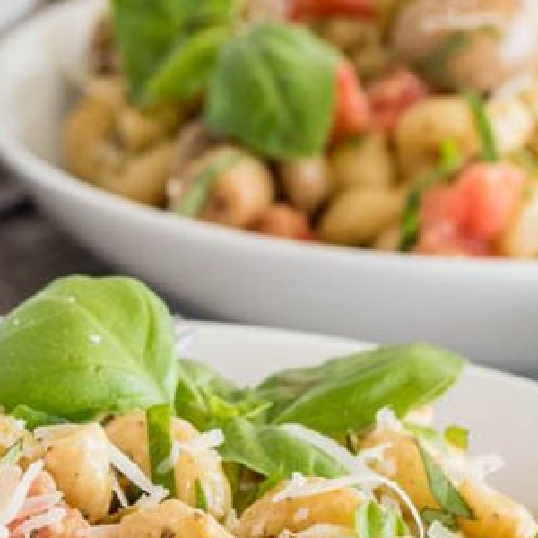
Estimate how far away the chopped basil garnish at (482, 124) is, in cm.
100.5
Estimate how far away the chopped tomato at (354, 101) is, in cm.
103.8
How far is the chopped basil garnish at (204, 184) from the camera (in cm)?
101.2
